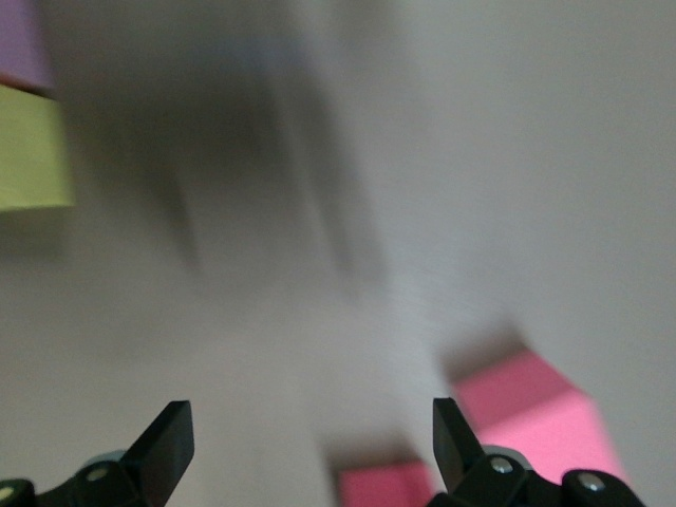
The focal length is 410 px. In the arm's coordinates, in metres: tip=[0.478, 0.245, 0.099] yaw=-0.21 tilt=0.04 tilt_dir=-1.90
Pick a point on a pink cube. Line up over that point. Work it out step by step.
Pink cube: pixel (520, 406)
Spot straight below the gripper: (322, 321)
Gap right in the picture ~ 0.112 m
Gap up in the picture ~ -0.037 m
Picture right, in the arm's axes = (cos(yaw), sin(yaw)) = (cos(-0.21), sin(-0.21)) = (0.978, -0.208)
Picture up, in the arm's axes = (-sin(yaw), cos(yaw)) = (0.208, 0.978)
Move = gap right * picture right + gap up * picture up = 0.112 * (0.978, -0.208) + (-0.037) * (0.208, 0.978) = (0.102, -0.059) m
Target = tip + move = (0.478, 0.245) + (0.102, -0.059) = (0.580, 0.186) m
Length of the move = sqrt(0.102**2 + (-0.059)**2) = 0.118 m
Lined up before the move (within 0.02 m)? 0.118 >= 0.02, so no
